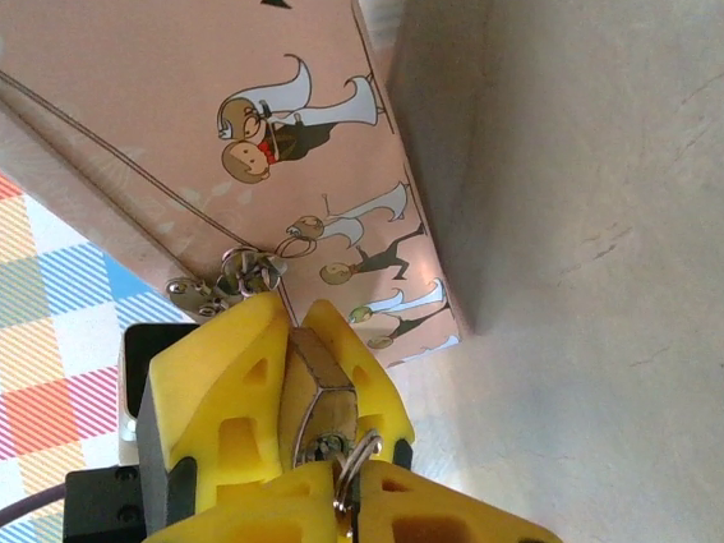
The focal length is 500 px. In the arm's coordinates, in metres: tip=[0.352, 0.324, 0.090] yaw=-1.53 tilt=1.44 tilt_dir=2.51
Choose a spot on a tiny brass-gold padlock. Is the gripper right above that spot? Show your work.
Tiny brass-gold padlock: at (319, 394)
Spot straight below the gripper: (717, 401)
Error right in the image ≈ -0.018 m
Error up in the image ≈ 0.002 m
Image right, in the arm's axes = (cos(yaw), sin(yaw)) = (cos(-1.53), sin(-1.53)) = (0.041, -0.999)
Image up, in the arm's axes = (-sin(yaw), cos(yaw)) = (0.999, 0.041)
Move = error right × image right + error up × image up = -0.018 × (0.041, -0.999) + 0.002 × (0.999, 0.041) = (0.001, 0.018) m
Target = tip + move = (0.352, 0.324) + (0.001, 0.018) = (0.353, 0.342) m
Distance to move = √(0.001² + 0.018²) = 0.018 m
Lined up (within 0.02 m)? 0.018 < 0.02, so yes
